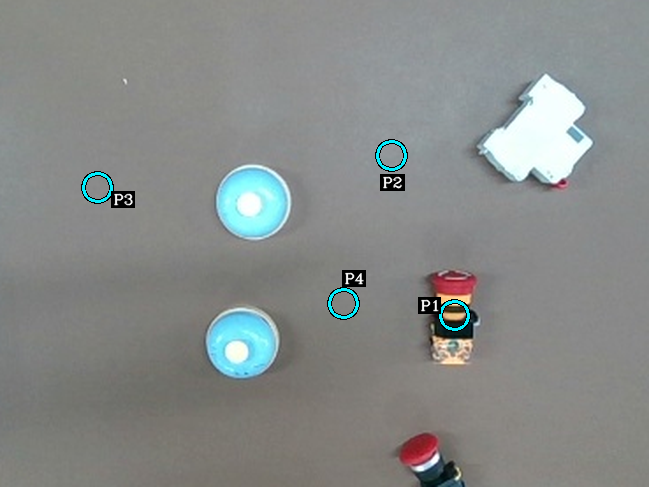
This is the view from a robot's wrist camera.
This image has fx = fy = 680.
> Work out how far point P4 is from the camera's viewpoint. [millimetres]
605
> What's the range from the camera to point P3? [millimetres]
604
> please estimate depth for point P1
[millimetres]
577
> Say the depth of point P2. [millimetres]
589
